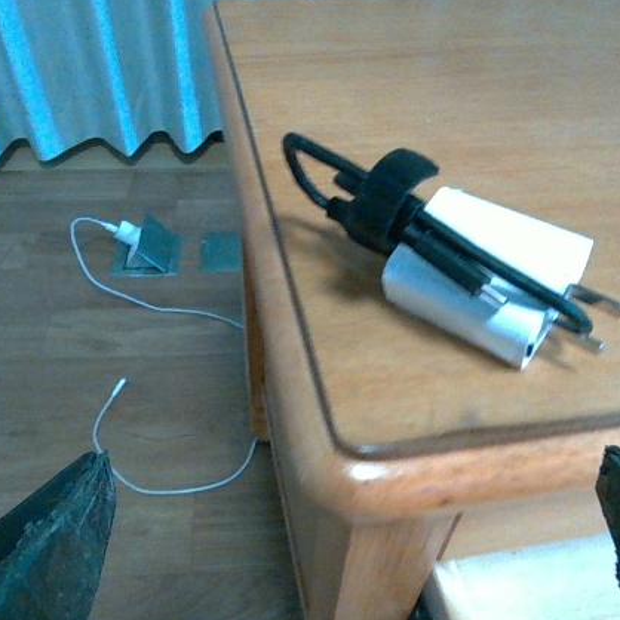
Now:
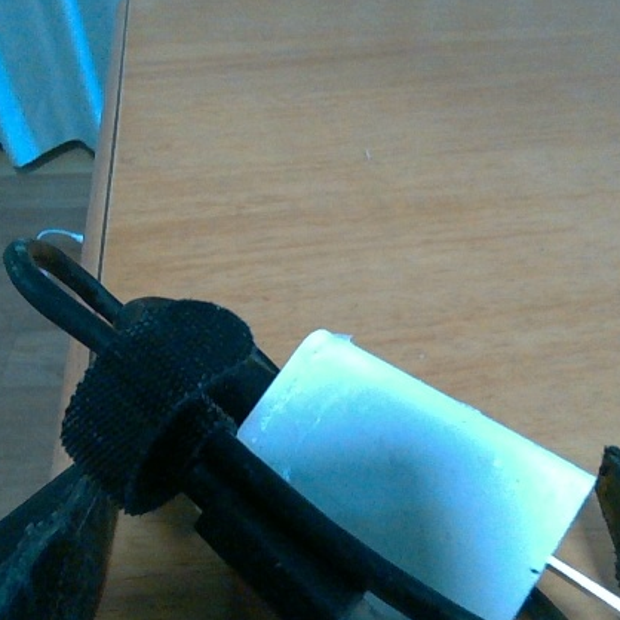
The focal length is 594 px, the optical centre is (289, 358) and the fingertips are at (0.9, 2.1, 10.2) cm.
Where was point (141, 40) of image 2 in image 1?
[239, 39]
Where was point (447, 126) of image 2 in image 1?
[481, 103]
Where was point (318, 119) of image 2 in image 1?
[387, 97]
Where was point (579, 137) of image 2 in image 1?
[573, 112]
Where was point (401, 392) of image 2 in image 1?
[497, 210]
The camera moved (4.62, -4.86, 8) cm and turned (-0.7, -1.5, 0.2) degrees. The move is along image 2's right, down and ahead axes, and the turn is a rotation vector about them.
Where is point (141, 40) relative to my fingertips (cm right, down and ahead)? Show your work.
Match in image 1: (239, 39)
Lens distortion: small
Corrected for the turn = (239, 39) rotated by (0.7, 1.5, -0.2) degrees = (253, 30)
Disparity in x = 253 − 141 = 112 px
Pixels from centre = 253 − 289 = -36 px
Depth = (focal length × move right − pixels from centre × move ahead) ÷ disparity = (594 × 4.62 − (-36) × 8) ÷ 112 = (2744.28 − (-288)) ÷ 112 = 3032.28 ÷ 112 = 27.1 cm
Right of the camera ≈ -6.8 cm
Down from the camera ≈ -14.7 cm
Offset = (right, down, depth) − fingertips = (-6.8, -14.7, 27.1) − (0.9, 2.1, 10.2) = (-7.7, -16.8, 16.9) cm
Is that point where the fingertips would close? no
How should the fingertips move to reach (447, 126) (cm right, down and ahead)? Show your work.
Match in image 1: (481, 103)
Lens distortion: small
Corrected for the turn = (481, 103) rotated by (0.7, 1.5, -0.2) degrees = (498, 91)
Disparity in x = 498 − 447 = 51 px
Pixels from centre = 498 − 289 = 209 px
Depth = (focal length × move right − pixels from centre × move ahead) ÷ disparity = (594 × 4.62 − 209 × 8) ÷ 51 = (2744.28 − 1672) ÷ 51 = 1072.28 ÷ 51 = 21.0 cm
Right of the camera = (x − centre x) × depth ÷ focal length = (447 − 289) × 21.0 ÷ 594 = 5.6 cm
Down from the camera = (y − centre y) × depth ÷ focal length = (126 − 358) × 21.0 ÷ 594 = -8.2 cm
Offset = (right, down, depth) − fingertips = (5.6, -8.2, 21.0) − (0.9, 2.1, 10.2) = (4.7, -10.3, 10.8) cm
Is that point where the fingertips would close? no
